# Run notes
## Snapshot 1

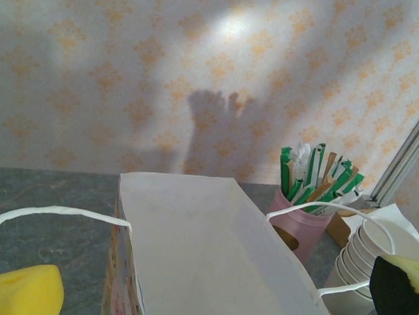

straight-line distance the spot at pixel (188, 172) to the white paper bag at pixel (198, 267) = 39.6 centimeters
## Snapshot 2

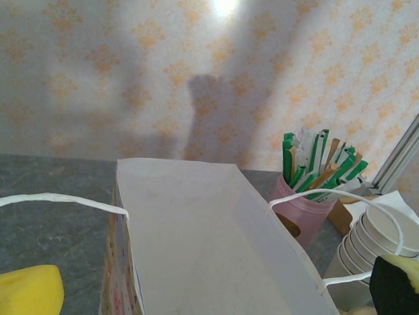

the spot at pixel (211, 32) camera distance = 59.3 centimeters
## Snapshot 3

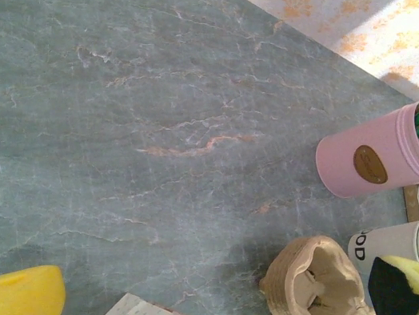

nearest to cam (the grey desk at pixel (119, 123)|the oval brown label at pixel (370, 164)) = The grey desk
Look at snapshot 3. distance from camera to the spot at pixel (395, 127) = 39.0 centimeters
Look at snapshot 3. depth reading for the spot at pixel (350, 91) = 60.1 centimeters
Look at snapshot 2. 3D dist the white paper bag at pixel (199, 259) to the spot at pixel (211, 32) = 41.9 centimeters
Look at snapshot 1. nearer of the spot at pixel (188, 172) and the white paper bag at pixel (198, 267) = The white paper bag at pixel (198, 267)
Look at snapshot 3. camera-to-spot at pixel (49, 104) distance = 32.5 centimeters
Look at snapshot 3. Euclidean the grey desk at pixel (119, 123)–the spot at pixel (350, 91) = 45.5 centimeters
